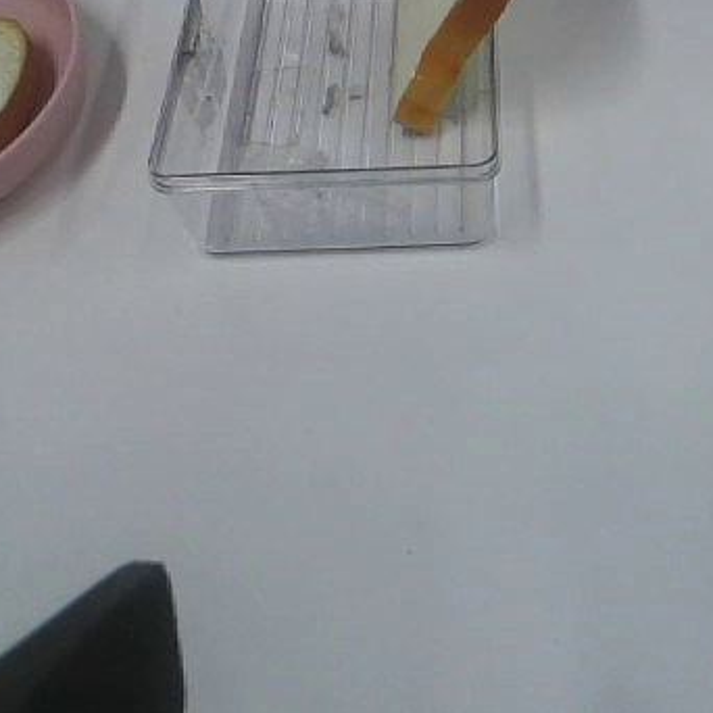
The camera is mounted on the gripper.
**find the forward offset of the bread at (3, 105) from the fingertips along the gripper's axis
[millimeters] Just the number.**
362

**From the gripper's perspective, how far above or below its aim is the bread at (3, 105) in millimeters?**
10 up

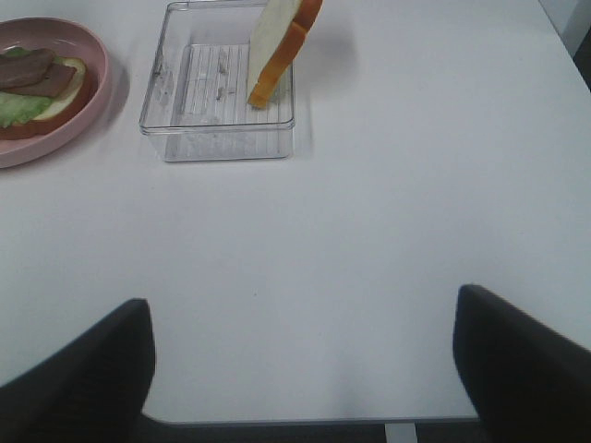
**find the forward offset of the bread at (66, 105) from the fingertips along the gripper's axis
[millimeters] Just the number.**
351

